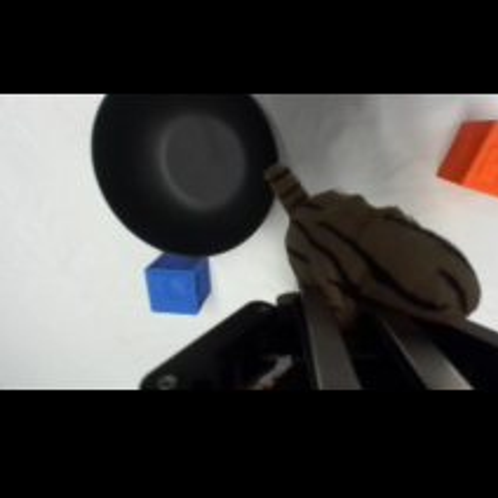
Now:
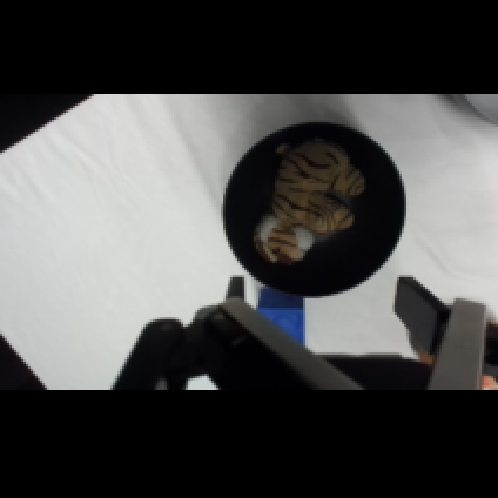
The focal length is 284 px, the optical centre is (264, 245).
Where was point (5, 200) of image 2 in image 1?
out of view
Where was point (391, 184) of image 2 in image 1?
[268, 134]
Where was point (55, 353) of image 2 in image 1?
out of view
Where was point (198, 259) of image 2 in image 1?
[100, 218]
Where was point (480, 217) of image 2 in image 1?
[384, 181]
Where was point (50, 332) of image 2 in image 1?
out of view
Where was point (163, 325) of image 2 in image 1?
on the gripper
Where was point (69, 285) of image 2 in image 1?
out of view
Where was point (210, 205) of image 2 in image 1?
hidden
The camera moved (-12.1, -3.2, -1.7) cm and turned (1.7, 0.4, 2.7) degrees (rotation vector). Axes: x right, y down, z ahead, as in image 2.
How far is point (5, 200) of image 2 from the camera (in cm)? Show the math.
Same point in image 1: out of view, so can't triangulate
Depth ≈ 36.5 cm
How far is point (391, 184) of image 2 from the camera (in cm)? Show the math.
Same point in image 1: (268, 134)
Lens distortion: small
Without the rotation = (268, 134) rotated by (-1.7, -0.4, -2.7) degrees = (261, 144)
Disparity in x = 261 - 391 = -130 px
Pixels from centre = 261 - 264 = -3 px
Depth = (focal length × move right - pixels from centre × move ahead) / disparity = (284 × (-12.1) - (-3) × (-1.7)) / (-130) = (-3436.4 - 5.1) / (-130) = -3441.5 / (-130) = 26.5 cm
